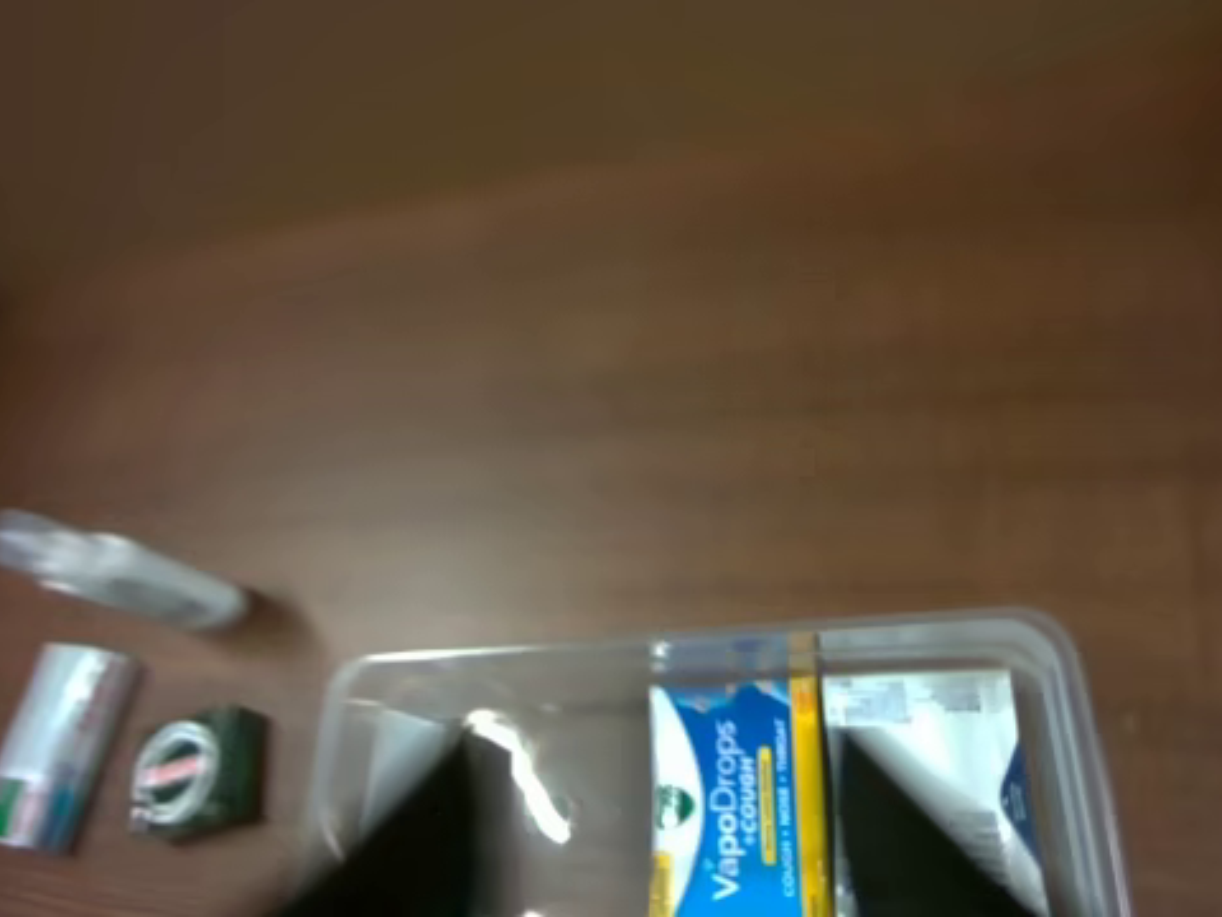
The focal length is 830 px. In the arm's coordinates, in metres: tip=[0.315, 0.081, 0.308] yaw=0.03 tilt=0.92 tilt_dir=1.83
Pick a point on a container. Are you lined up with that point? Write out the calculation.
Container: at (558, 696)
Where the gripper would land if it went straight down: (881, 838)
Error right in the picture ≈ -0.159 m
Error up in the picture ≈ 0.068 m
Picture right, in the arm's axes = (cos(yaw), sin(yaw)) = (cos(0.03), sin(0.03)) = (1.000, 0.030)
Picture up, in the arm's axes = (-sin(yaw), cos(yaw)) = (-0.030, 1.000)
Move = error right * picture right + error up * picture up = -0.159 * (1.000, 0.030) + 0.068 * (-0.030, 1.000) = (-0.161, 0.063) m
Goal = tip + move = (0.315, 0.081) + (-0.161, 0.063) = (0.154, 0.144) m
Length of the move = sqrt((-0.161)^2 + 0.063^2) = 0.173 m
Lined up (within 0.02 m)? 0.173 >= 0.02, so no
